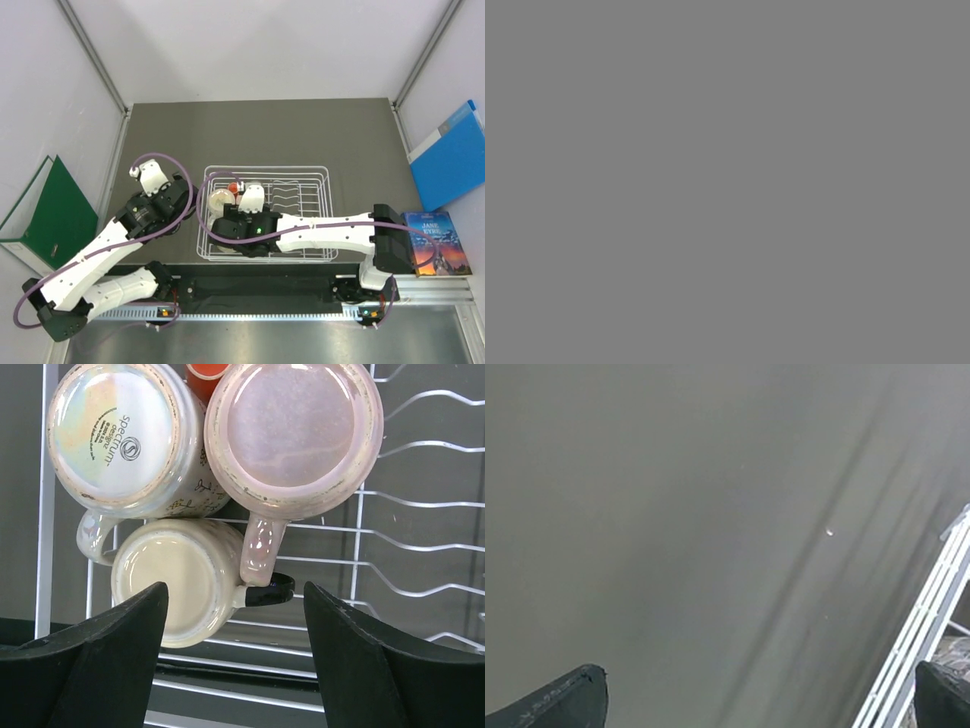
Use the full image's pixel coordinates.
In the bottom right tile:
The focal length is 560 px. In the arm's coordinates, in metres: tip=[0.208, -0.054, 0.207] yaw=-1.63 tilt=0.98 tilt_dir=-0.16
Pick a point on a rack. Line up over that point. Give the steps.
Rack: at (965, 617)
Going straight down, the gripper lands at: (714, 667)
Gap right in the image ≈ 0.158 m
Gap up in the image ≈ 0.030 m
Image right, in the arm's axes = (cos(yaw), sin(yaw)) = (cos(-1.63), sin(-1.63)) = (-0.059, -0.998)
Image up, in the arm's axes = (-sin(yaw), cos(yaw)) = (0.998, -0.059)
Move = gap right · image right + gap up · image up = 0.158 · (-0.059, -0.998) + 0.030 · (0.998, -0.059) = (0.021, -0.159) m
New position = tip + move = (0.208, -0.054) + (0.021, -0.159) = (0.229, -0.213) m
Length of the move = √(0.021² + (-0.159)²) = 0.160 m
Lined up before the move (within 0.02 m)? 0.160 ≥ 0.02, so no
